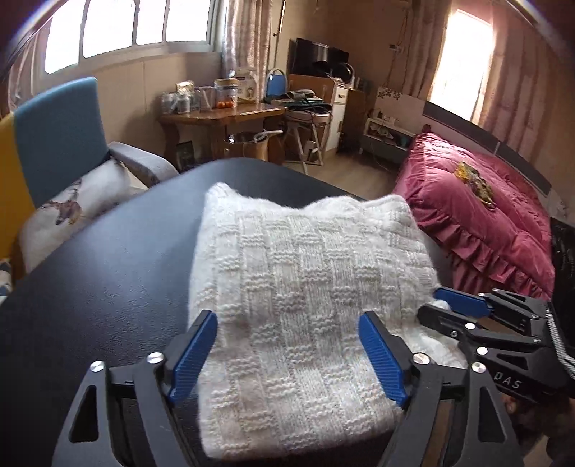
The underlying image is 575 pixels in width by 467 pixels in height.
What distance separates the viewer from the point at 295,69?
1.547m

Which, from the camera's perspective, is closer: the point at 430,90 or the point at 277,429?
the point at 277,429

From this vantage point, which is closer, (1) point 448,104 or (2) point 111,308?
(2) point 111,308

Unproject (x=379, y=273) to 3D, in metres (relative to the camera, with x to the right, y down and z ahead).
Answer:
(0.066, 0.016, 0.147)

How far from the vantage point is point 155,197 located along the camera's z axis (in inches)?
13.71

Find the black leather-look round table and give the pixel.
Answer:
[90, 280]

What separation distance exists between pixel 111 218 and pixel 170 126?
0.991 m

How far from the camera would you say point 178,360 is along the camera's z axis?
0.223 feet

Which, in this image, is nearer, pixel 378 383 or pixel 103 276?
pixel 378 383

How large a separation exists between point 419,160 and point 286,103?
3.001 feet

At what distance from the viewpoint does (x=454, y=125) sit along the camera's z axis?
1.546 meters

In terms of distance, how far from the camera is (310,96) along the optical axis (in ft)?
4.342

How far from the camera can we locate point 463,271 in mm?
541

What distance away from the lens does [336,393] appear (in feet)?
0.356

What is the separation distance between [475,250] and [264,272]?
0.693 m

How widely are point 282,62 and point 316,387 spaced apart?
2059mm

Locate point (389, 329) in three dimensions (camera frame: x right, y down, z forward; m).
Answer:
(0.070, 0.053, 0.133)

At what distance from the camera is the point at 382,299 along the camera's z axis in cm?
14.0
